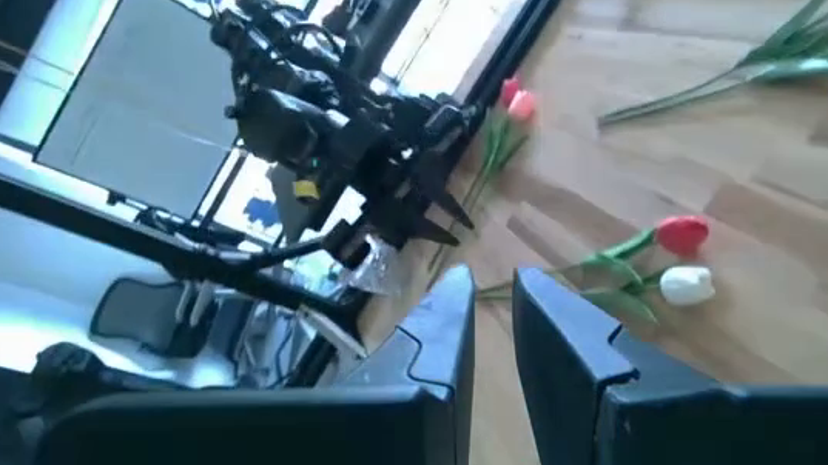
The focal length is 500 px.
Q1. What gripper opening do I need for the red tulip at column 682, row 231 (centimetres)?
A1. 4.2 centimetres

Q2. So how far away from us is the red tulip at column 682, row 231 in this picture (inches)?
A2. 17.5 inches

